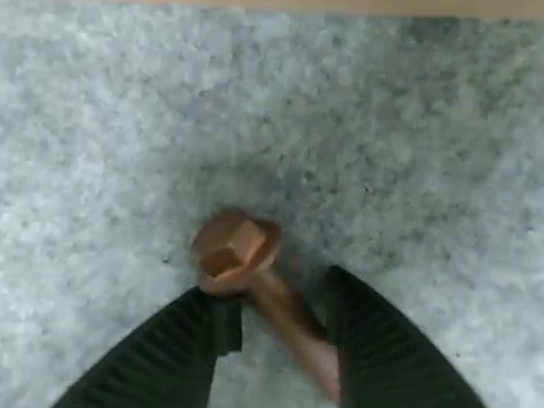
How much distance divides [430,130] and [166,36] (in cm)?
6.1

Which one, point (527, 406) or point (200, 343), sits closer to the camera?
point (200, 343)

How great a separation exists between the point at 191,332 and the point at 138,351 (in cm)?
1.3

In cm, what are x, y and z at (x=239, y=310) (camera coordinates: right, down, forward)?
(-0.7, 2.3, 11.3)

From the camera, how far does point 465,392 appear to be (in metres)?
0.080

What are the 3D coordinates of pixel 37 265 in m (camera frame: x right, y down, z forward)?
(-0.052, 0.014, 0.115)

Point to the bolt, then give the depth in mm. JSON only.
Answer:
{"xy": [236, 249], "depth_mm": 99}

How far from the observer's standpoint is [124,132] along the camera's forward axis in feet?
0.357

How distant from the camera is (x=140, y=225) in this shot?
115 millimetres

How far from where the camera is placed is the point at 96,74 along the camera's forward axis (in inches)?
4.13

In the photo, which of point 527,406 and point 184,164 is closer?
point 184,164

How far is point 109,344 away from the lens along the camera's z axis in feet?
0.404

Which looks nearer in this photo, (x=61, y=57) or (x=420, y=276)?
(x=61, y=57)

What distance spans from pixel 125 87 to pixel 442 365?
8.0 cm

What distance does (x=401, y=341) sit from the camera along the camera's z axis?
92mm

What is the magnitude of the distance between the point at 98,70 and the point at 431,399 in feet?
0.283

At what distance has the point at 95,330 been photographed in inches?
4.79

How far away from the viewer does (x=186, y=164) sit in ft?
0.369
